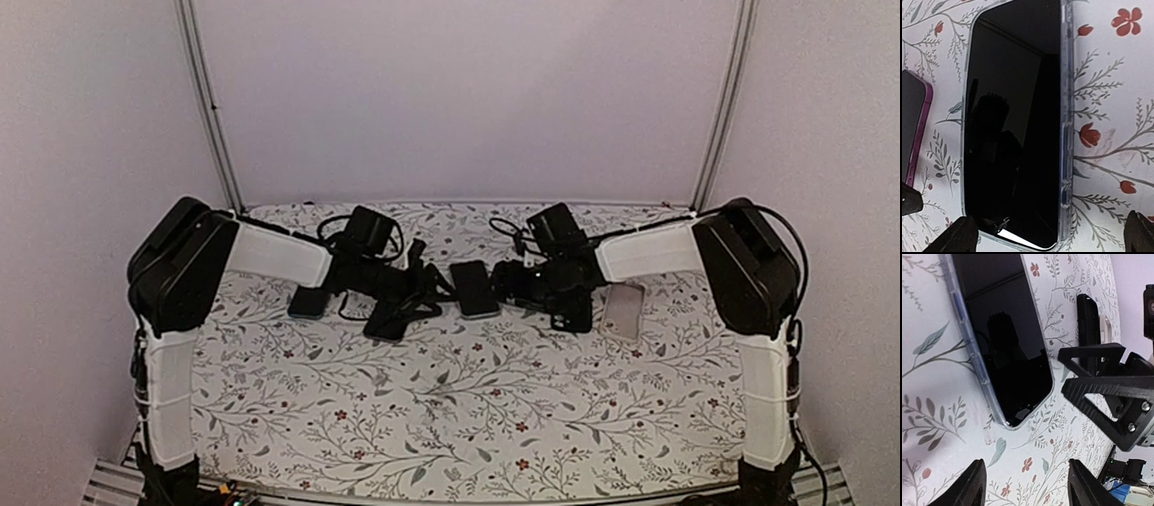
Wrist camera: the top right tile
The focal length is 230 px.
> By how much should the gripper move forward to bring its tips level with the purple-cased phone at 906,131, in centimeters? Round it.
11 cm.
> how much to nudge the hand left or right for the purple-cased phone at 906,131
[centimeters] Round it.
Left: 14 cm.
